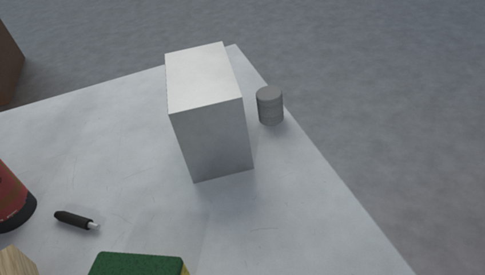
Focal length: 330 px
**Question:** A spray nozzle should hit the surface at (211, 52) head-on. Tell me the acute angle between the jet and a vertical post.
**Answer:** ~0 degrees

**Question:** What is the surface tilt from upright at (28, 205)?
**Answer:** ~0 degrees

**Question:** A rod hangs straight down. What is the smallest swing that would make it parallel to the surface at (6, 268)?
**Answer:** ~90 degrees

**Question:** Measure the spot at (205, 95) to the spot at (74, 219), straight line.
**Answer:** ~161 millimetres

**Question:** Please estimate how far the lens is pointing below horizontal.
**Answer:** ~42 degrees

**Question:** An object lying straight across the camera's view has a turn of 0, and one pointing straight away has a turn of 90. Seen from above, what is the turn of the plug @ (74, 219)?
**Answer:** ~21 degrees

